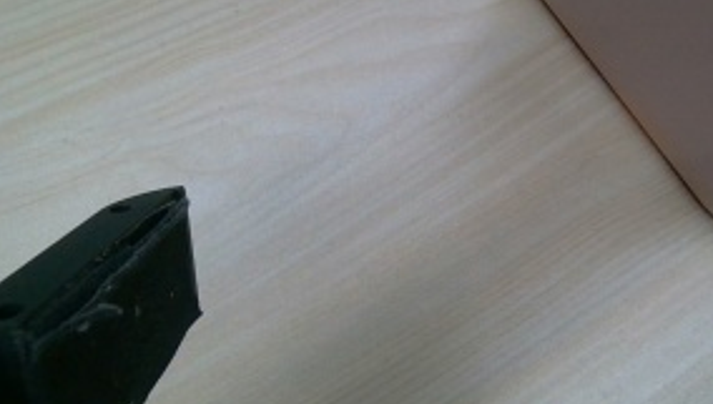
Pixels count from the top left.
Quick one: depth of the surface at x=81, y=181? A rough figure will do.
7 in
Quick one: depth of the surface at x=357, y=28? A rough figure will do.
8 in
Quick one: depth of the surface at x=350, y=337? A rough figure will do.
7 in
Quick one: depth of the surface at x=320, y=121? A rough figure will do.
8 in
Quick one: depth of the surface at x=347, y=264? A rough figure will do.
7 in
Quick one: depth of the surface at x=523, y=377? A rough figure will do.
6 in
